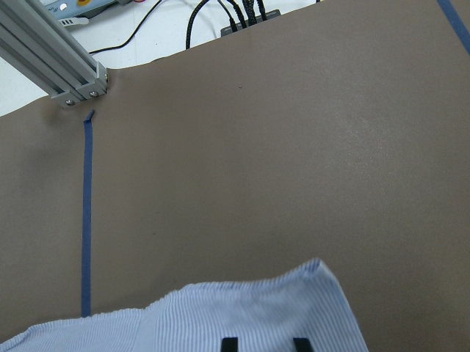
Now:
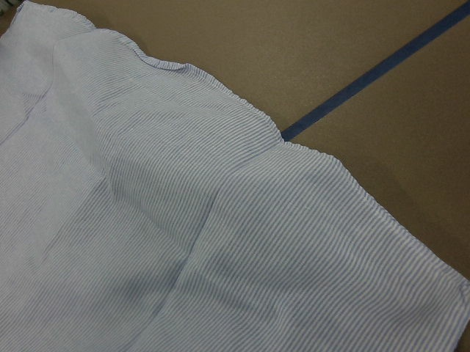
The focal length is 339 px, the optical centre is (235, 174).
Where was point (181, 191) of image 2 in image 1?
out of view
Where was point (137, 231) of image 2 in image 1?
out of view
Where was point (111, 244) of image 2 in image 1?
out of view
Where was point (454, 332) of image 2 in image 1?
out of view
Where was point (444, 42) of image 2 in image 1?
out of view
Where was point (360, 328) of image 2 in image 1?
out of view
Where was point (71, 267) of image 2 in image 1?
out of view
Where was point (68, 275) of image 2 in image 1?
out of view
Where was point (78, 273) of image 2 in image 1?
out of view
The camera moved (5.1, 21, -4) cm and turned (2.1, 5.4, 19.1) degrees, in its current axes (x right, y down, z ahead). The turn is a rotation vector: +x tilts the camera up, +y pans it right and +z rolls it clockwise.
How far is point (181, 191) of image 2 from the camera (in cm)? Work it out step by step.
Match in image 1: out of view, so can't triangulate
Depth by eye ≈ 25.1 cm
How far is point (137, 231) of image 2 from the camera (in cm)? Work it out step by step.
Match in image 1: out of view, so can't triangulate
Depth by eye ≈ 26.9 cm
